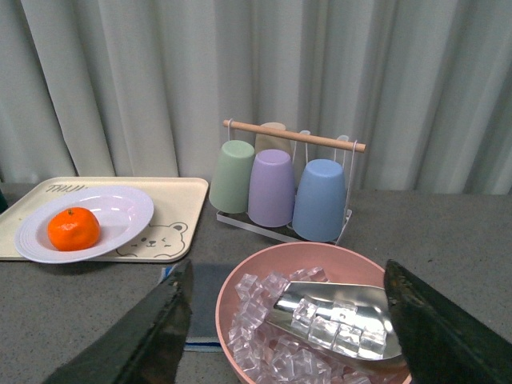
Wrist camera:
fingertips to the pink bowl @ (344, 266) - 31.6 cm.
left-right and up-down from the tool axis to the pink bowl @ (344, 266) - Right by 10.0 cm / down by 20.2 cm.
